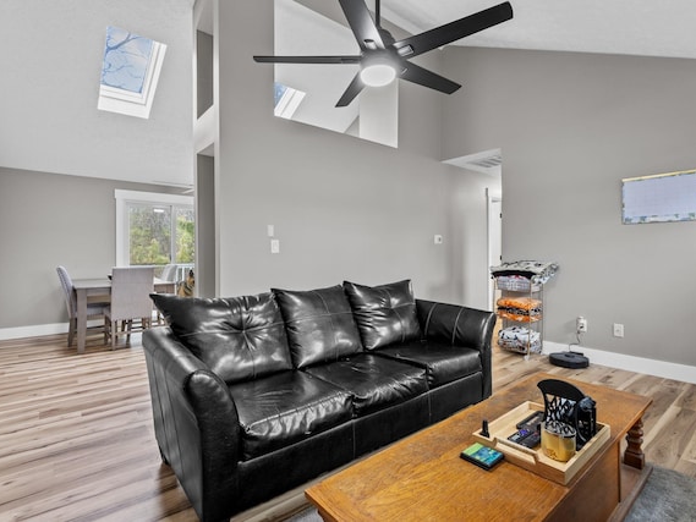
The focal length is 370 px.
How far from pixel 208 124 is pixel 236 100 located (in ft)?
1.39

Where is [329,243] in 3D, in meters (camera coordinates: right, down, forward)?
(-0.19, -0.18, 3.89)

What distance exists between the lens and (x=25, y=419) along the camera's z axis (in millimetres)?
2550

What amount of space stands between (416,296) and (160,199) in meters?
4.47

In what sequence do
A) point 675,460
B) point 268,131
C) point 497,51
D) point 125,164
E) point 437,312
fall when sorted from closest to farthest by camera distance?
1. point 675,460
2. point 437,312
3. point 268,131
4. point 497,51
5. point 125,164

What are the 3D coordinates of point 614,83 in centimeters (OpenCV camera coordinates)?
(255, -170, 361)

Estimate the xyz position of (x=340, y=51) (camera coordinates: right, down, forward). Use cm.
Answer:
(-10, -262, 467)

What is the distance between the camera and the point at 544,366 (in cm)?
373

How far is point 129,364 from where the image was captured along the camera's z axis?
3.82m

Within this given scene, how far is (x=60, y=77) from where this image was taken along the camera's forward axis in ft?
13.2

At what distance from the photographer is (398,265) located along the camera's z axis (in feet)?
14.9

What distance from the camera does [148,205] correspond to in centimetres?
611

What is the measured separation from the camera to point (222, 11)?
312 centimetres

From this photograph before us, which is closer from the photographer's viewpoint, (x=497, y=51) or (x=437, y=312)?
(x=437, y=312)

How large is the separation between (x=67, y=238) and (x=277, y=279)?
3.89m

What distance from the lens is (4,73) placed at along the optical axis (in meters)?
3.82

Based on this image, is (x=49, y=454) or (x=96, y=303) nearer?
(x=49, y=454)

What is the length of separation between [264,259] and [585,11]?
3321 mm

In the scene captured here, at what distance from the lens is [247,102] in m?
3.29

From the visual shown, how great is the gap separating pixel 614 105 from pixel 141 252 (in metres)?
6.59

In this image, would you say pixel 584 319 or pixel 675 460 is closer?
pixel 675 460

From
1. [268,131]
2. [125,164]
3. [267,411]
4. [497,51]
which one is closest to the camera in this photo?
[267,411]

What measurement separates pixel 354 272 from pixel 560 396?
2842mm
